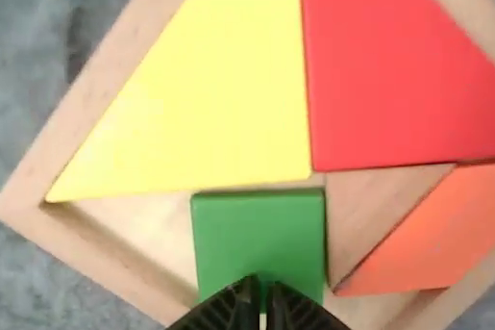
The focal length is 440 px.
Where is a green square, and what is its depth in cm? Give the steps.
Pixel: (258, 237)
Edge pixels: (194, 248), (325, 245)
Size in the image = √((325 - 194)² + (248 - 245)²) = 131 px
Physical size ≈ 3.7 cm
Distance from the camera = focal length · physical size / size in the image = 440 · 3.7 / 131 = 12.4 cm
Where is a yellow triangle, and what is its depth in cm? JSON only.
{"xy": [210, 97], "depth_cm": 10.9}
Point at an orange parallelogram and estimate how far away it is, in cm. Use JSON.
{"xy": [450, 227], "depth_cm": 12.6}
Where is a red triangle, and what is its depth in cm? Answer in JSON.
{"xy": [402, 78], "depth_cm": 11.1}
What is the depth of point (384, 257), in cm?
12.9
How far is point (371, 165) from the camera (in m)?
0.12
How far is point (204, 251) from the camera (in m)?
0.12
